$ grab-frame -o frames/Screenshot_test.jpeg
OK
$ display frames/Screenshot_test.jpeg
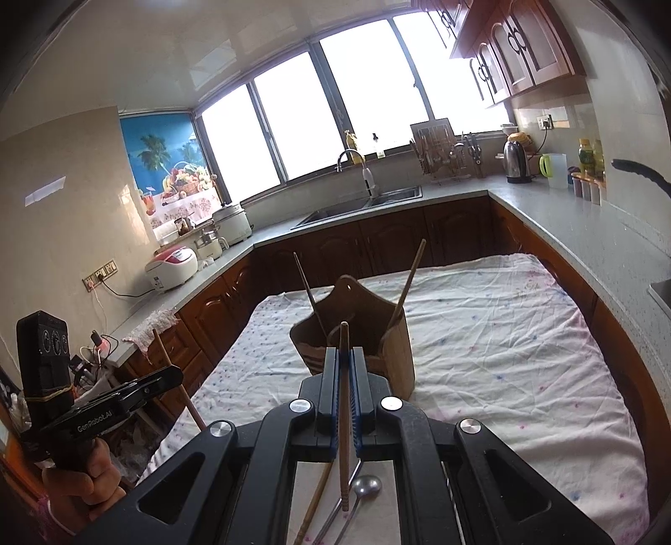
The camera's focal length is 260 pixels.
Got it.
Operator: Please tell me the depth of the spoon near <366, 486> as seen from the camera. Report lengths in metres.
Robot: 0.24m.
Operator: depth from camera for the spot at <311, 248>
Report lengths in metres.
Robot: 1.51m.
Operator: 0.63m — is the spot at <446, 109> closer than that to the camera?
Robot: Nope.
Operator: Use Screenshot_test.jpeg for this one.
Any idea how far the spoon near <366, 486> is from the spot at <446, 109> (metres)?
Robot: 2.13m.
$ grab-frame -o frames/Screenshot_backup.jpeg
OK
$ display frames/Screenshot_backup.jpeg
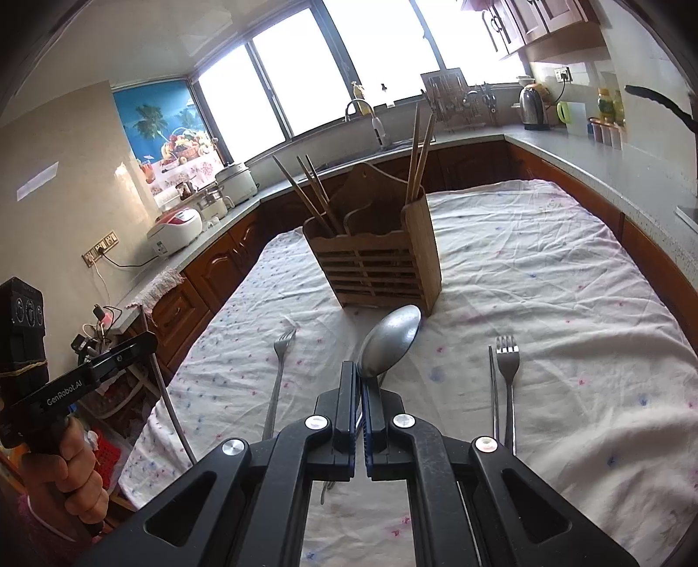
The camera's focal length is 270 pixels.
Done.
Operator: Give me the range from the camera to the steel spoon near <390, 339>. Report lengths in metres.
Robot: 0.11m.
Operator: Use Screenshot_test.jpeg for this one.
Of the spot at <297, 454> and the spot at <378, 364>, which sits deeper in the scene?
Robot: The spot at <378, 364>.
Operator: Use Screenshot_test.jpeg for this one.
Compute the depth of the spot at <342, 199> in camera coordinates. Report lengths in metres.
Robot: 1.90m.
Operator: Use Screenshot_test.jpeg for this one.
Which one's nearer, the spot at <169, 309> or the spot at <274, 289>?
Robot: The spot at <169, 309>.
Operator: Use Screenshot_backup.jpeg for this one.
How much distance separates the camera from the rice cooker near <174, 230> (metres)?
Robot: 1.17m.
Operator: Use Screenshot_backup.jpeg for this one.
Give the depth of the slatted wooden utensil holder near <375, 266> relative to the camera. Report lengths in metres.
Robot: 0.32m.
